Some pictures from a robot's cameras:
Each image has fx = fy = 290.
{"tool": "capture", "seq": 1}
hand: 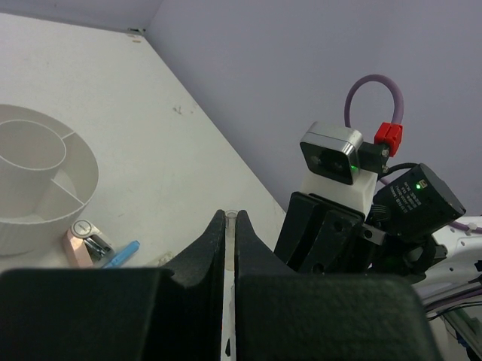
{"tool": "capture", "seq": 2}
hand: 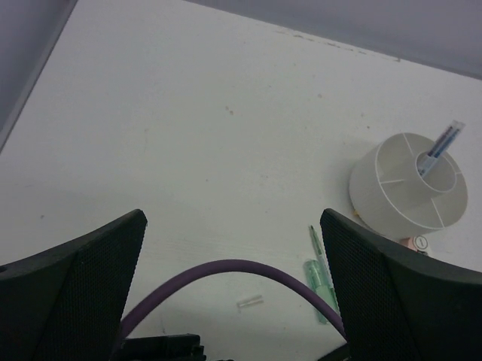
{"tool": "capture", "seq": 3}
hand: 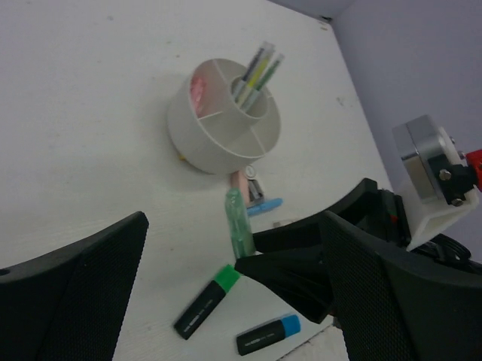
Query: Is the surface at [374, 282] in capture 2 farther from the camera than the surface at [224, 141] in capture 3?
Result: no
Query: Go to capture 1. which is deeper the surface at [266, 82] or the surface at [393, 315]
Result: the surface at [266, 82]
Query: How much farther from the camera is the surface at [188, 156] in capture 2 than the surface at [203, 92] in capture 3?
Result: 6.5 cm
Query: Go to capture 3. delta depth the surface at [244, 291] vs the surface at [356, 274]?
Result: 31.5 cm
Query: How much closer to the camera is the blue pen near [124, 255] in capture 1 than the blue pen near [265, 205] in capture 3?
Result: 7.9 cm
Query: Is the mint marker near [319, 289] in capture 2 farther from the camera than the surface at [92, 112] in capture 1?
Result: no
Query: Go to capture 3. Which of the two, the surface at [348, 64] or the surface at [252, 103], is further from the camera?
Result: the surface at [348, 64]
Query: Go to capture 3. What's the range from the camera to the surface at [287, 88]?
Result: 62.7 cm
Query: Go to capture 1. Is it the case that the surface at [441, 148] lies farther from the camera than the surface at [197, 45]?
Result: no
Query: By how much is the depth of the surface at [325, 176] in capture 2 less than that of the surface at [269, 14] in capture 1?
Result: 19.8 cm
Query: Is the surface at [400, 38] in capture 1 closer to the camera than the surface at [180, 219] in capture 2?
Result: no
